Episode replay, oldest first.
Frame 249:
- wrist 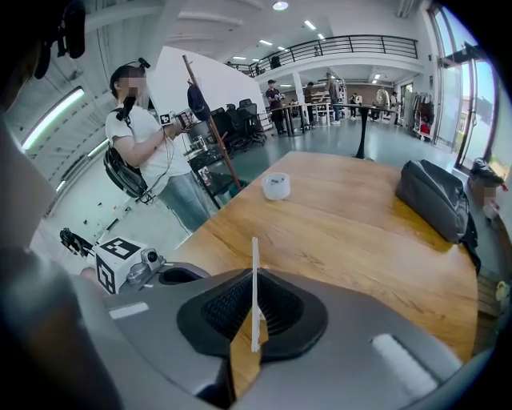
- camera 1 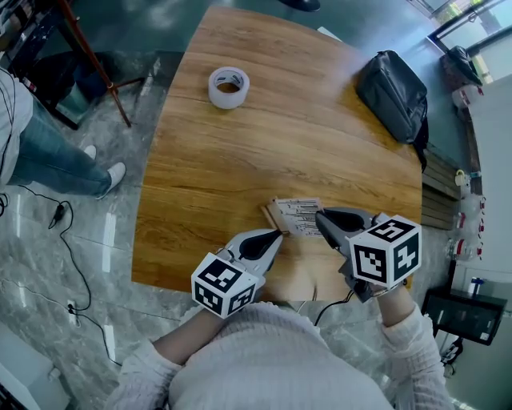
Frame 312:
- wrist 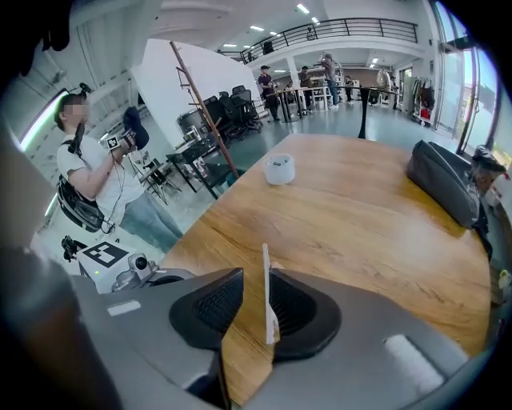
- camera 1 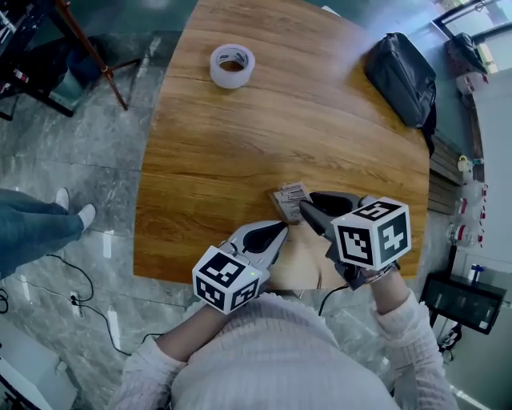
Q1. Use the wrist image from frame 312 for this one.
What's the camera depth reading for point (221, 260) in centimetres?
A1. 28.2

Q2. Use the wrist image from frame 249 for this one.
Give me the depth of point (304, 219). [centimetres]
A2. 35.5

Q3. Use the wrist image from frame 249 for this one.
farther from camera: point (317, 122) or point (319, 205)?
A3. point (317, 122)

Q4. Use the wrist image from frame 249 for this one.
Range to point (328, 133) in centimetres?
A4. 253.8

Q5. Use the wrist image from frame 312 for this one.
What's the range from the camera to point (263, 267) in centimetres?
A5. 24.2

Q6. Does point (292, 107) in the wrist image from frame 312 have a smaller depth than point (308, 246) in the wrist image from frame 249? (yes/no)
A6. no

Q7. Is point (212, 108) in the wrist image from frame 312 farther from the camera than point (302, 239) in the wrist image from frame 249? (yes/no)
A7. yes

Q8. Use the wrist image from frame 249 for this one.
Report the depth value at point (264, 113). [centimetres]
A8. 342.3

